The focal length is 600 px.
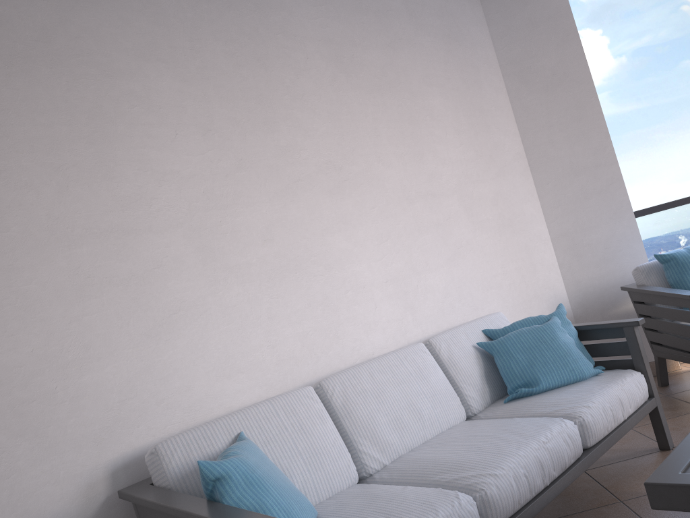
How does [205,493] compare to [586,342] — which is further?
[586,342]

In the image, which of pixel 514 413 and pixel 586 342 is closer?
pixel 514 413

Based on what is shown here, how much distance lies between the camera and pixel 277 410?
6.84ft

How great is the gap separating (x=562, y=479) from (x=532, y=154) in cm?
257

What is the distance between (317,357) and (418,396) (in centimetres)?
45

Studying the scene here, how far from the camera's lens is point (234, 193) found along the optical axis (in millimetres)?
2431

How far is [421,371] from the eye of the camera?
101 inches

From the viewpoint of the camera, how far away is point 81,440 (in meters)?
1.84

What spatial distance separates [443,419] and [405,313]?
0.62 metres

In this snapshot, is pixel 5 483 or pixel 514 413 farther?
pixel 514 413

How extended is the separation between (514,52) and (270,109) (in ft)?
7.41

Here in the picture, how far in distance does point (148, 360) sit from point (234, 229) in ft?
2.05

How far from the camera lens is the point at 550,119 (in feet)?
13.5

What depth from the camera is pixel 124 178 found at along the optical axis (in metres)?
2.13

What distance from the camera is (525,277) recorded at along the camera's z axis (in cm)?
375

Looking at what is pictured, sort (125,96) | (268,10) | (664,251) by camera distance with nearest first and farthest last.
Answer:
(125,96), (268,10), (664,251)

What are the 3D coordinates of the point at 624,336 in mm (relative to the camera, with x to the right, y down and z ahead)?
(1305, 363, 2784)

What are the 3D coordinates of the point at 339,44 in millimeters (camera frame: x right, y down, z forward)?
(-29, -1102, 3077)

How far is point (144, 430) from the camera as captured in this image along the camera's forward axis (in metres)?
1.97

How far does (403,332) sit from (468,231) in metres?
0.87

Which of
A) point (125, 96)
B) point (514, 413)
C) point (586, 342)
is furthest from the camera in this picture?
point (586, 342)

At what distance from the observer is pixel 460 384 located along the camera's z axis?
2.66 m

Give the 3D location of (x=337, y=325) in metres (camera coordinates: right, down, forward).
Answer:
(-0.03, 0.29, 2.63)
